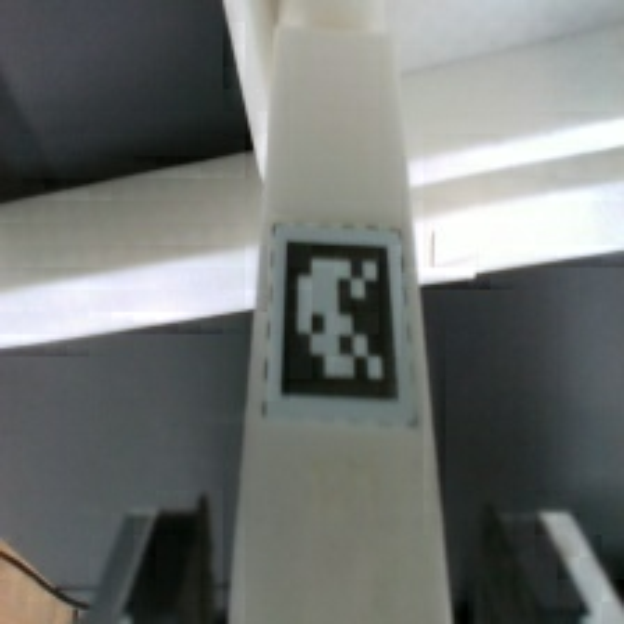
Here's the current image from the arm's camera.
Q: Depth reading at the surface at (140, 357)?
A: Depth: 24.7 centimetres.
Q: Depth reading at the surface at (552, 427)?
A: Depth: 27.3 centimetres.
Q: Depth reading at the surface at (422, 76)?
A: Depth: 15.7 centimetres.
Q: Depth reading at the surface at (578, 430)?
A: Depth: 27.4 centimetres.
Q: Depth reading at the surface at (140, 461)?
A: Depth: 30.3 centimetres.
